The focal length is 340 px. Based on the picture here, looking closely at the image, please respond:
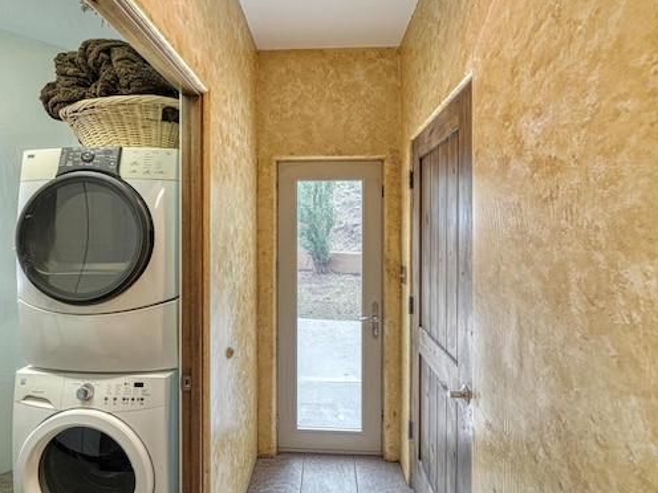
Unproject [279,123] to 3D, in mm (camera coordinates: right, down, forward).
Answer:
(-362, -882, 2361)

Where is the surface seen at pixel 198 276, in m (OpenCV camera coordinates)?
(-0.54, 0.12, 1.36)

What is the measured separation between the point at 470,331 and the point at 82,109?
1.80 metres

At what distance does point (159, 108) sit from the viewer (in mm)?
1405

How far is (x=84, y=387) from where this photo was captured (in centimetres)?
136

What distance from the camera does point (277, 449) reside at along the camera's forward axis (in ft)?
8.07

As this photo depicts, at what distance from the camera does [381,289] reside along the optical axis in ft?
8.01

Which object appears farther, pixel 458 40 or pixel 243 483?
pixel 243 483

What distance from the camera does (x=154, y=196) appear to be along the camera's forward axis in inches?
54.2

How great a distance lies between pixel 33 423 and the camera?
53.9 inches

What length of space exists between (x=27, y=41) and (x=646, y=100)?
2.78m

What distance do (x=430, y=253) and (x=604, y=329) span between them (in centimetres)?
117

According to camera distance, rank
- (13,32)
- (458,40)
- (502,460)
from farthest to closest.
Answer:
1. (13,32)
2. (458,40)
3. (502,460)

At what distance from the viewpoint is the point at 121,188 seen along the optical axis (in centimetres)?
134

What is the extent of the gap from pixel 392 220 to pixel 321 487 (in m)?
1.78

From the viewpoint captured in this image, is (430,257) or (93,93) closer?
(93,93)

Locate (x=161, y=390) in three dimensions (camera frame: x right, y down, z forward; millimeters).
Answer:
(-706, 600, 1389)

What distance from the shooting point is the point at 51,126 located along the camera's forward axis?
1.91m

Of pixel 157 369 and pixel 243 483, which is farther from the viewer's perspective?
pixel 243 483

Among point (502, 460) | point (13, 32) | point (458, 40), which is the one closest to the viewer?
point (502, 460)

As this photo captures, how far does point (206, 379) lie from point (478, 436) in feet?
3.40

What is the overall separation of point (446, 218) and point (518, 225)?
64 cm

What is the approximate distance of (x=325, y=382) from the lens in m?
2.50
